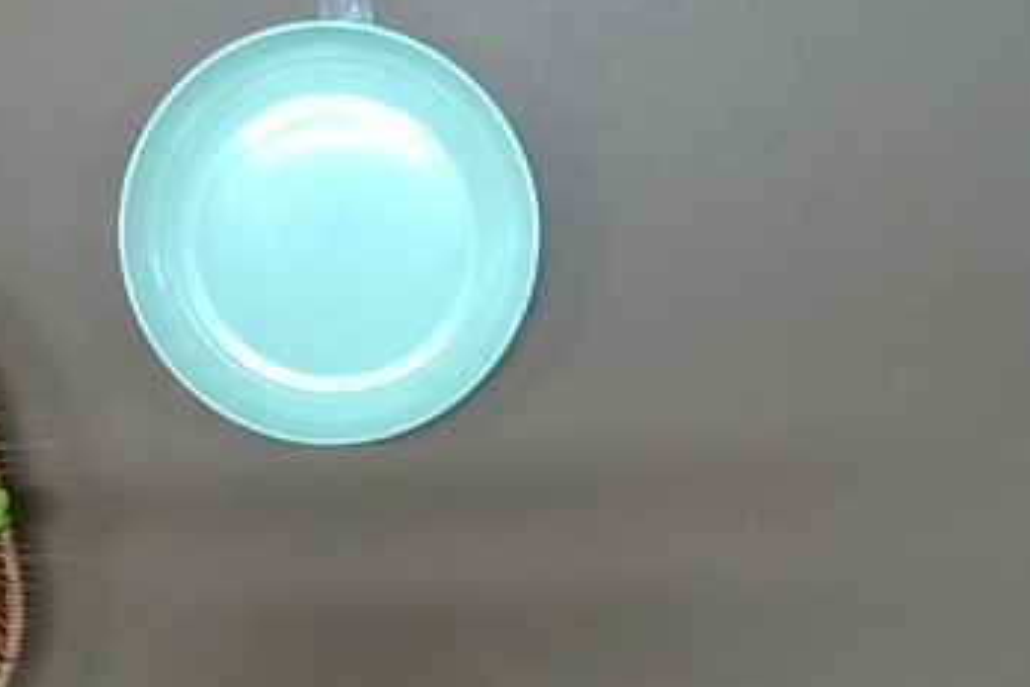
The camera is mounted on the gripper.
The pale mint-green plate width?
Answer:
19.8 centimetres
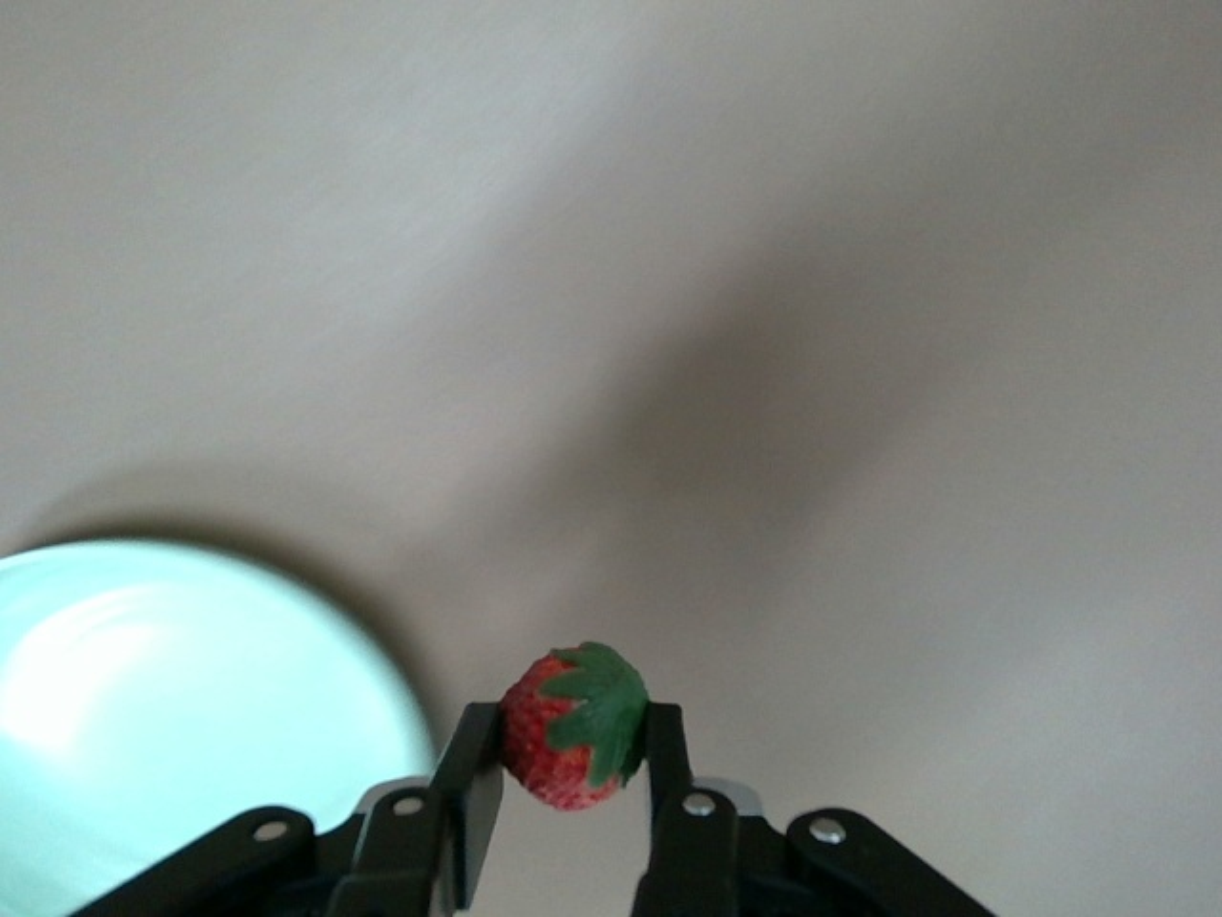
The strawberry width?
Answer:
3.1 centimetres
